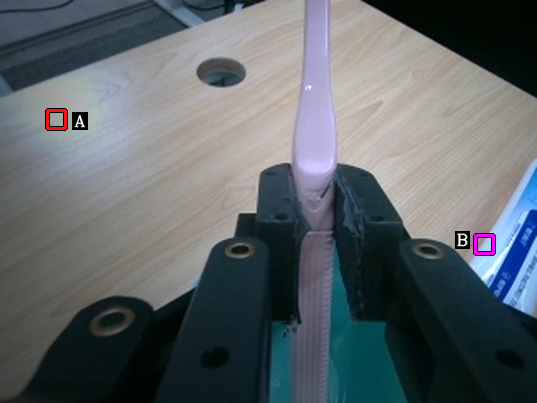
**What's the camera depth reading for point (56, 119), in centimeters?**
I'd estimate 31.6 cm.

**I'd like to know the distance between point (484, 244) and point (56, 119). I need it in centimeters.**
approx 35.4 cm

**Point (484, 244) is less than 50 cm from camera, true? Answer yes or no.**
yes

